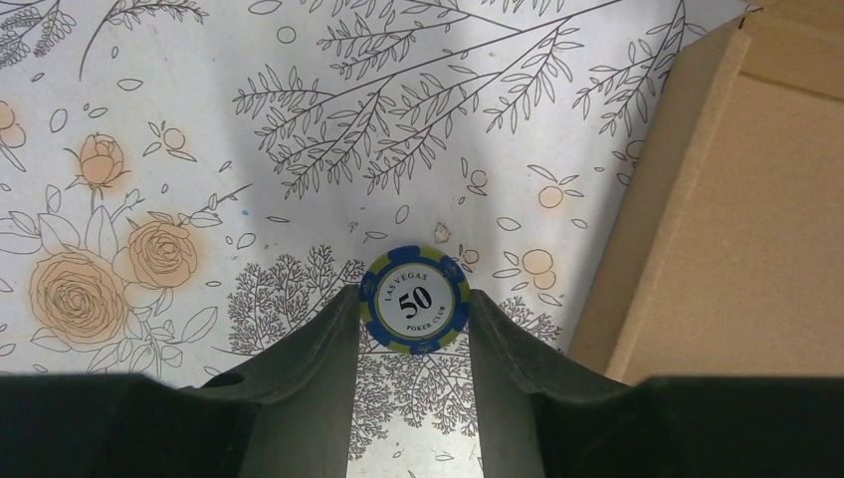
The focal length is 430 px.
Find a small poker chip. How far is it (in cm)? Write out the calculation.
Location: (414, 286)
Opposite edges: (414, 246), (414, 354)
Span in the image = 354 - 246 = 108 px
Physical span: about 3.9 cm
Distance from the camera = focal length * physical span / span in the image = 430 * 3.9 / 108 = 15.5 cm
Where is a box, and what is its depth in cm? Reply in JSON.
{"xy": [716, 301], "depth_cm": 15.7}
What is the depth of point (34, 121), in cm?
15.4
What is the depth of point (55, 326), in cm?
17.0
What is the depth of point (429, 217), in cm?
15.6
